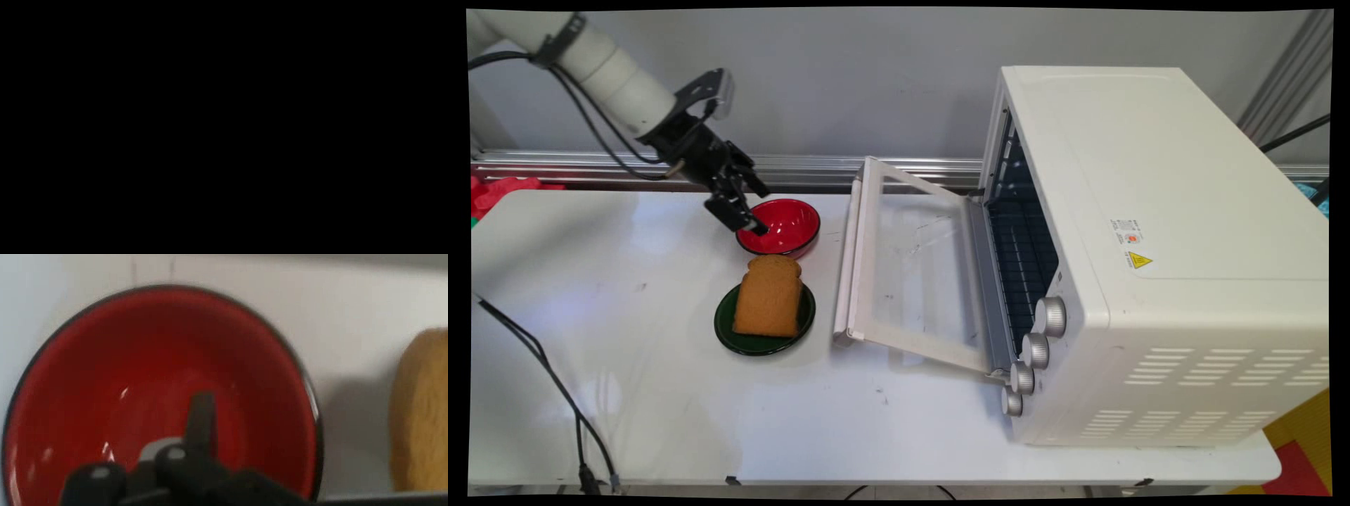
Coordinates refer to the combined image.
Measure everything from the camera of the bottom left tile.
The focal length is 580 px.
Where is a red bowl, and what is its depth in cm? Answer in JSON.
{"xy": [157, 399], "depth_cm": 33.9}
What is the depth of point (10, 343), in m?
0.35
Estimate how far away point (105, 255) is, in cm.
36.3
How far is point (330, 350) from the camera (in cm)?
35.0
